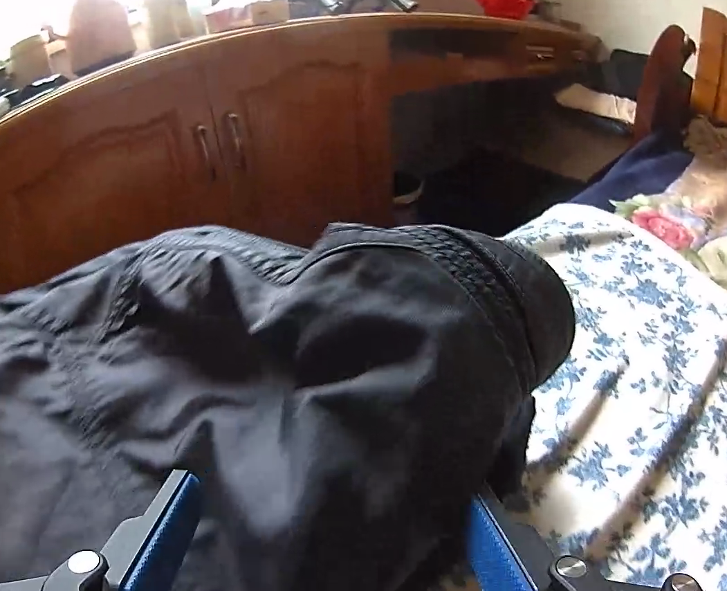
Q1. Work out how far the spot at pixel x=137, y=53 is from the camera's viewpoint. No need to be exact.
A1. Approximately 0.67 m.

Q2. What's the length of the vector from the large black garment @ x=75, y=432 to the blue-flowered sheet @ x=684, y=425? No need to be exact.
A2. Approximately 0.40 m.

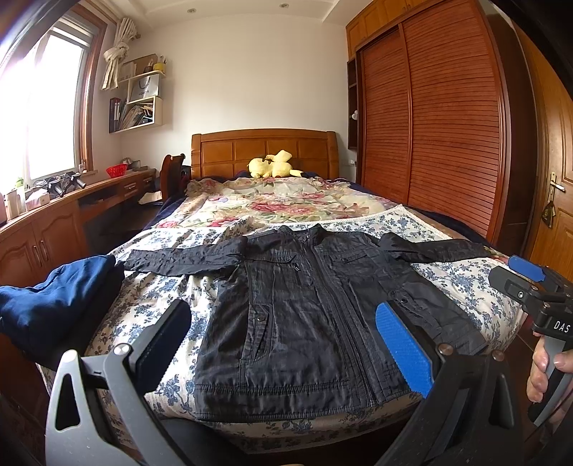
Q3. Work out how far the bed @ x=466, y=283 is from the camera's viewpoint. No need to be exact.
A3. Approximately 0.44 m.

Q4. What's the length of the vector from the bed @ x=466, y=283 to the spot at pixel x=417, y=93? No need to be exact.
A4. Approximately 1.17 m.

